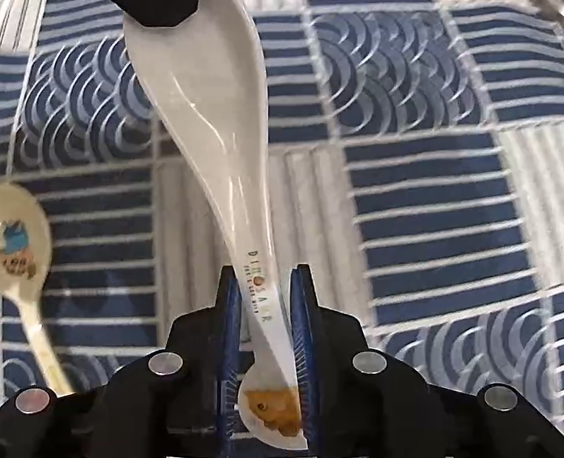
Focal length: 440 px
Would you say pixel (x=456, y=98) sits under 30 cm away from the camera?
Yes
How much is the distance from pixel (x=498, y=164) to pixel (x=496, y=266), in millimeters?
45
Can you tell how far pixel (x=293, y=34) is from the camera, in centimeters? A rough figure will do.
19
